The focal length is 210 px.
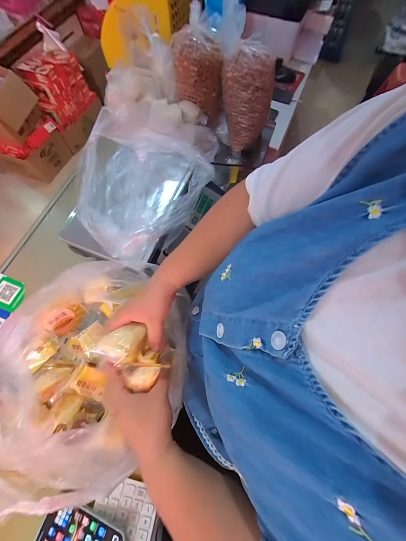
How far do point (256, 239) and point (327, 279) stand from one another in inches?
4.01

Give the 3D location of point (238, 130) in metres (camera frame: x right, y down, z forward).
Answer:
(0.122, -0.480, 0.716)

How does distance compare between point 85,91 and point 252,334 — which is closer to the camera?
point 252,334

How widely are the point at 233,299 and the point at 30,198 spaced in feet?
7.295

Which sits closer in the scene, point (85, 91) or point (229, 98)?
point (229, 98)

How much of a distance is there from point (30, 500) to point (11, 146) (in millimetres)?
2086

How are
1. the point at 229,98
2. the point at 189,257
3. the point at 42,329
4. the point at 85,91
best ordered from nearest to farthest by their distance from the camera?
the point at 189,257 < the point at 42,329 < the point at 229,98 < the point at 85,91

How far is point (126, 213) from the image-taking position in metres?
0.503

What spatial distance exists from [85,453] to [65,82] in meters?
2.327

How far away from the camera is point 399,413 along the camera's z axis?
0.426ft

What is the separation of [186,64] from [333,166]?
0.643 meters

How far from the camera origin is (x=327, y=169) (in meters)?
0.206

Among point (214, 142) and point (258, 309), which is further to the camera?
point (214, 142)

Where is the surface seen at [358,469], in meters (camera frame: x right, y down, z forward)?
(0.099, 0.127, 0.133)

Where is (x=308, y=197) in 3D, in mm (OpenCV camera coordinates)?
(117, -81, 231)

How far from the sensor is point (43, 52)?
154.9 centimetres

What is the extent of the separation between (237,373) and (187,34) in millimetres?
814

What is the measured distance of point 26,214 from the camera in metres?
1.773

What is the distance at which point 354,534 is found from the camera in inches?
4.78

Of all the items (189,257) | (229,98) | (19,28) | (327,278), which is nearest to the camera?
(327,278)

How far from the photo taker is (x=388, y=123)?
163 millimetres

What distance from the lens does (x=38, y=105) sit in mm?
1556

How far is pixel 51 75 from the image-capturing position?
153.0cm
